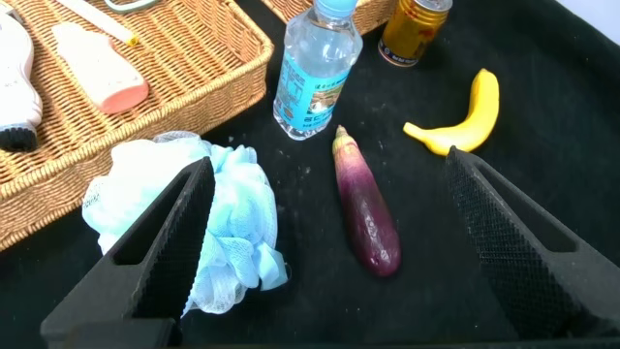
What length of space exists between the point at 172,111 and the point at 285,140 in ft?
0.407

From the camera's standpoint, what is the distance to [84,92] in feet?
1.060

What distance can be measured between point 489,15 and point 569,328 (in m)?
0.643

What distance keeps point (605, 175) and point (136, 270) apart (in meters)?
0.574

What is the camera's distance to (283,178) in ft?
1.093

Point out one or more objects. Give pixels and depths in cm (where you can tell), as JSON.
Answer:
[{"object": "banana", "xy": [482, 112], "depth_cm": 39.7}, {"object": "sponge", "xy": [232, 233], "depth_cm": 21.1}, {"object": "can", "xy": [412, 35], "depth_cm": 40.9}, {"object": "water bottle", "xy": [315, 72]}, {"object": "eggplant", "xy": [368, 213], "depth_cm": 29.6}]

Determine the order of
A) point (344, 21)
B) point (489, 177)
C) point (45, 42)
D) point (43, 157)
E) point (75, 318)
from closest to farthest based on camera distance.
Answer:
point (75, 318) → point (489, 177) → point (344, 21) → point (43, 157) → point (45, 42)

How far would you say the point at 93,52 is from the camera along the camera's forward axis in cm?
31.3

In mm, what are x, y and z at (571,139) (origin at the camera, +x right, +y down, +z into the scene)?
(385, -49, 447)

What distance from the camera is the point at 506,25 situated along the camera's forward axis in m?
0.548

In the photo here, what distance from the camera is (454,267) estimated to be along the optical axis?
0.322m

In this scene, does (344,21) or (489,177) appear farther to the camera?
(344,21)

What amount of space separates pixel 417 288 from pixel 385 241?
65mm

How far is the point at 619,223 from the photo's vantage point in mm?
392

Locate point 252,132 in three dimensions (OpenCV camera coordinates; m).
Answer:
(-0.058, -0.046, 0.352)

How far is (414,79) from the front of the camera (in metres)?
0.441

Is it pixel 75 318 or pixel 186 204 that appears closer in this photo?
pixel 75 318

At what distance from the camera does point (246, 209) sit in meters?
0.214
